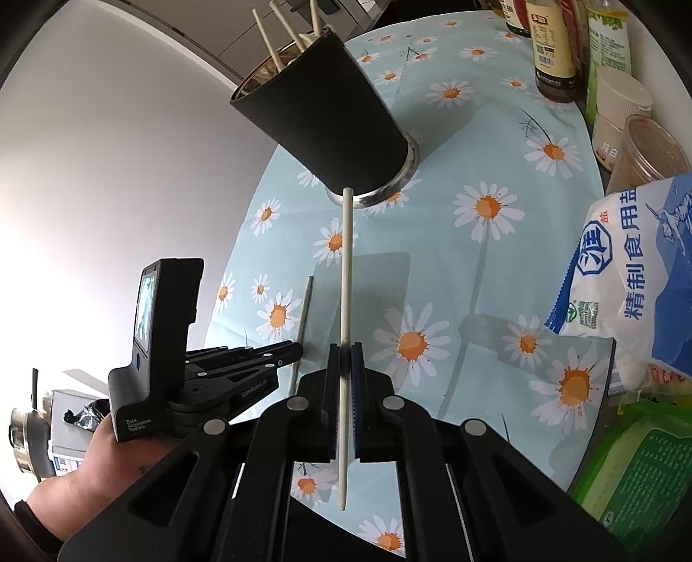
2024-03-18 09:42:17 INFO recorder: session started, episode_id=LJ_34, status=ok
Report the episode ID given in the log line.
The episode ID is LJ_34.
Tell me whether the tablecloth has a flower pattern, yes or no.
Yes, it has daisies.
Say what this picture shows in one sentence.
A black gripper holds a light-colored stick above a light blue, daisy-patterned tablecloth, with a dark cup of sticks and various packages around it.
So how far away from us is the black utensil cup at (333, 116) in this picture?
Approx. 17.3 centimetres
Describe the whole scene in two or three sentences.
A black two-jaw gripper holds a pale chopstick-like stick over a table covered with a light blue cloth printed with white daisies. A dark cup holding more sticks stands at the top, and bottles, jars, a blue and white bag and a green package line the right side. On the left, a hand holds another black gripper device with a small screen near a second stick lying on the cloth.
